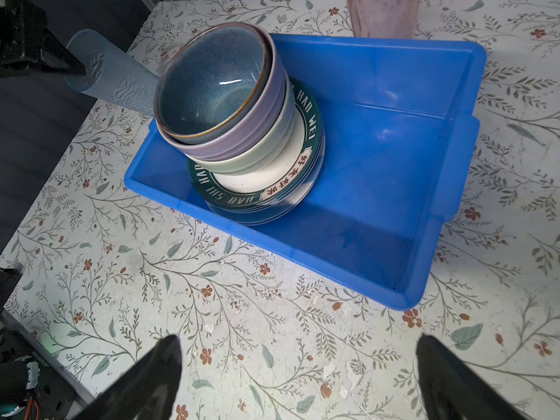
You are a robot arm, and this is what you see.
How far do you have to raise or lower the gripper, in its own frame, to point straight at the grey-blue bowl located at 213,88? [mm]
63 mm up
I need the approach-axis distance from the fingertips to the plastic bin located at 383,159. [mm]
255 mm
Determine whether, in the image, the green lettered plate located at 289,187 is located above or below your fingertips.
above
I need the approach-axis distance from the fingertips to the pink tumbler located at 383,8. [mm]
252 mm
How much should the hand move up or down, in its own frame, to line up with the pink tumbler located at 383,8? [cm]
13.6 cm up
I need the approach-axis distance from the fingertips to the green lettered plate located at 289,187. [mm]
220 mm
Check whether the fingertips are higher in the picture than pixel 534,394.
yes
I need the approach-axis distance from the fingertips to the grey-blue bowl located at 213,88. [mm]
305 mm
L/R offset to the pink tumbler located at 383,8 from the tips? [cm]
8.8 cm right
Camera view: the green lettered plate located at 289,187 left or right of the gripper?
left
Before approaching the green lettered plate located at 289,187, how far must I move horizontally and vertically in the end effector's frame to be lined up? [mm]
10 mm left, 34 mm down
